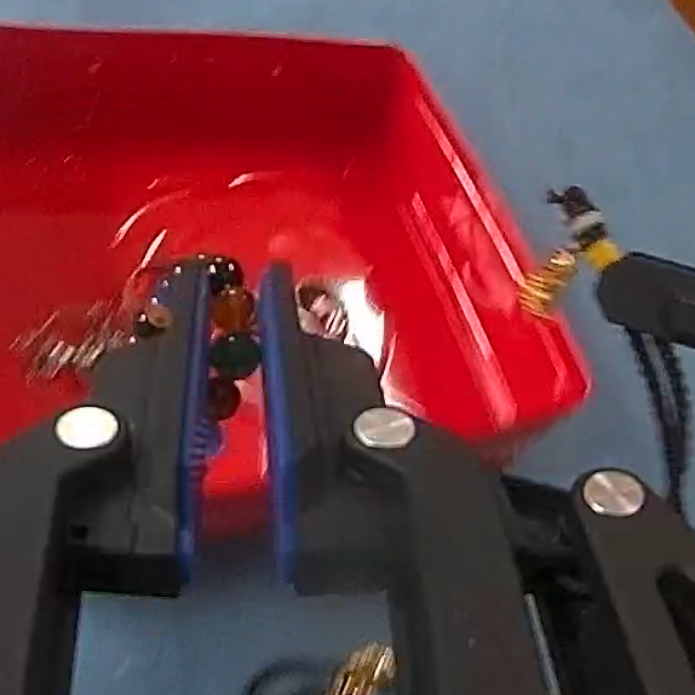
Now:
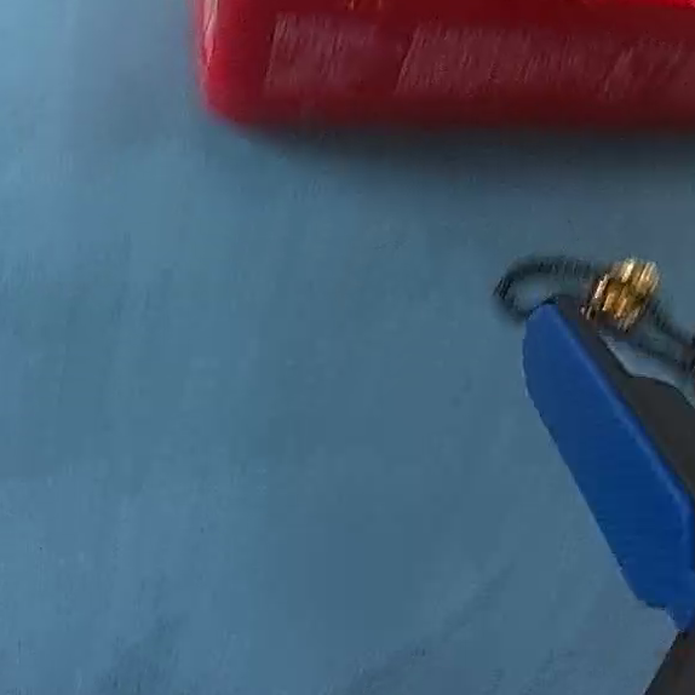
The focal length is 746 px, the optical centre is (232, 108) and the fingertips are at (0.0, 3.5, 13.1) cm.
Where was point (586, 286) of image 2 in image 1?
[327, 679]
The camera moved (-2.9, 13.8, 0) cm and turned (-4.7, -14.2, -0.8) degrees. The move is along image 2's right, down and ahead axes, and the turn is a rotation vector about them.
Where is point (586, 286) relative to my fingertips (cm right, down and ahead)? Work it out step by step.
Same point in image 1: (327, 679)
Lens distortion: too large to triangulate
Depth ≈ 22.4 cm
Right of the camera ≈ 11.8 cm
Down from the camera ≈ 5.9 cm
Offset = (right, down, depth) − fingertips = (11.8, 5.9, 22.4) − (0.0, 3.5, 13.1) = (11.8, 2.4, 9.3) cm
Between the fingers? no
